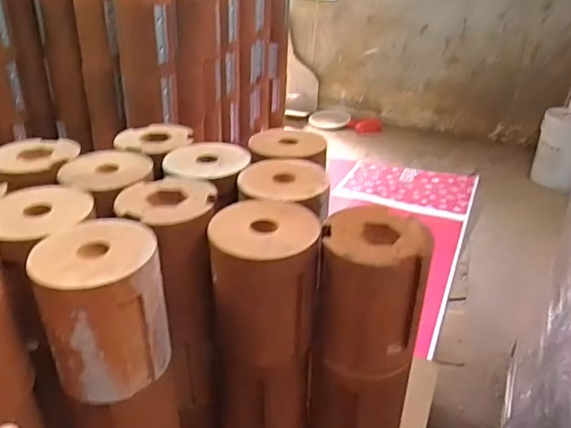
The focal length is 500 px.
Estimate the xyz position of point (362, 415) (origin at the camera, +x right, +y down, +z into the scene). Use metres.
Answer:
(0.060, 0.157, 0.388)

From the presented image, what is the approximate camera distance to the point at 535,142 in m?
2.365

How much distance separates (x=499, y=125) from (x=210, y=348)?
2590 millimetres

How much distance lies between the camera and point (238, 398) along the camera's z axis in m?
0.418

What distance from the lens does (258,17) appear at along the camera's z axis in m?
1.002

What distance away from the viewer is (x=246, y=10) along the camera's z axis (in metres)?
0.936

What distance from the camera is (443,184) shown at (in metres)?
1.077

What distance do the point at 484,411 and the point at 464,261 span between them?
1.571 feet

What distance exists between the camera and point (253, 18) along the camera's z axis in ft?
3.214

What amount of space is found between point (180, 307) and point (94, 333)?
4.04 inches

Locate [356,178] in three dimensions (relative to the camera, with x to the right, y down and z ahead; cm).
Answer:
(16.0, -8.0, 112.0)

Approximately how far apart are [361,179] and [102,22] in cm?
61.8

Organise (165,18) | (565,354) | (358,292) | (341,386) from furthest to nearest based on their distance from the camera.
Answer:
(165,18), (565,354), (341,386), (358,292)

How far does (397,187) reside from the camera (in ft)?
3.507

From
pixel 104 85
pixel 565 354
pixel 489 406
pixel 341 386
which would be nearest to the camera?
pixel 341 386

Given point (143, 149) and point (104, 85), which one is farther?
point (104, 85)

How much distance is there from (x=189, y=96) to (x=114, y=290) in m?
0.565

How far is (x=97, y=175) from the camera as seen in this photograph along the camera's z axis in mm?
427

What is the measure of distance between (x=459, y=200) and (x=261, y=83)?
483 millimetres

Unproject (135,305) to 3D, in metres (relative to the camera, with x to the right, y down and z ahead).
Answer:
(-0.100, 0.061, 0.332)

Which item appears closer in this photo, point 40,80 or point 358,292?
point 358,292

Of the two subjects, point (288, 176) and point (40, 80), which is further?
point (40, 80)

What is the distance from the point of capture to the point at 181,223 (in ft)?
1.209
